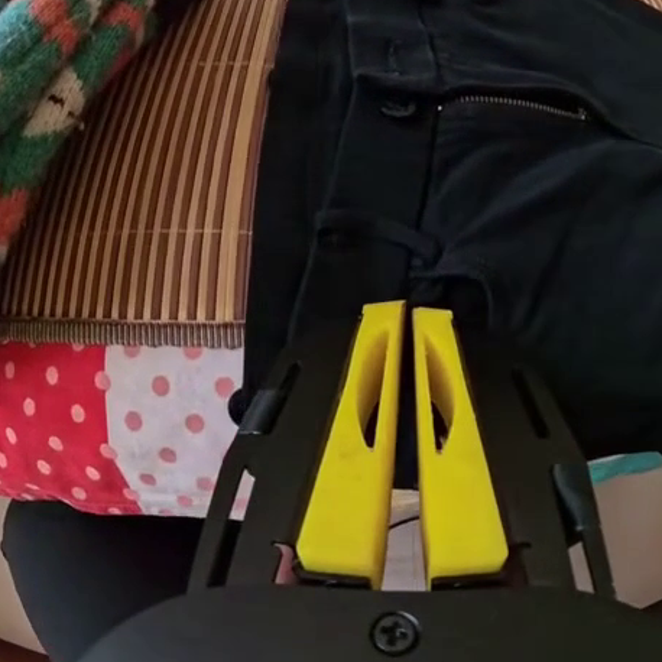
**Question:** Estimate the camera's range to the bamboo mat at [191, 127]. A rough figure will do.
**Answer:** roughly 23 cm

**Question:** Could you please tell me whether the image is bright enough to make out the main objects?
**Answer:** Yes, it is bright enough.

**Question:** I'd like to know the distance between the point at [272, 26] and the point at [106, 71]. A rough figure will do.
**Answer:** roughly 13 cm

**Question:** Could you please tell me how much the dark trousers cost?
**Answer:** The photo can't show their price.

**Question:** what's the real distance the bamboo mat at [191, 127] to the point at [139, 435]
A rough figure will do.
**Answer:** roughly 18 cm

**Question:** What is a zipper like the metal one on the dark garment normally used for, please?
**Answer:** It is normally used to open and close an opening in the fabric.

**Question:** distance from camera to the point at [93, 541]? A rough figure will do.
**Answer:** roughly 24 cm

